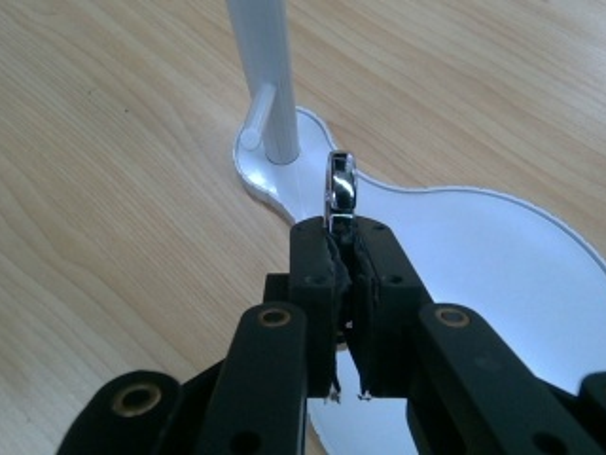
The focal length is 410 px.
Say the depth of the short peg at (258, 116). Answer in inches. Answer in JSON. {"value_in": 5.6}
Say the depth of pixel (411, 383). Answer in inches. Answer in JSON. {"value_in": 3.0}
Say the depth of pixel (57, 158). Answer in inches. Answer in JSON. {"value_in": 10.3}
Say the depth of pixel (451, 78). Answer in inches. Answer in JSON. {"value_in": 10.3}
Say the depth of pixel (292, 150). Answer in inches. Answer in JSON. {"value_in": 9.0}
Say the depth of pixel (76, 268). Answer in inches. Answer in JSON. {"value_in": 9.4}
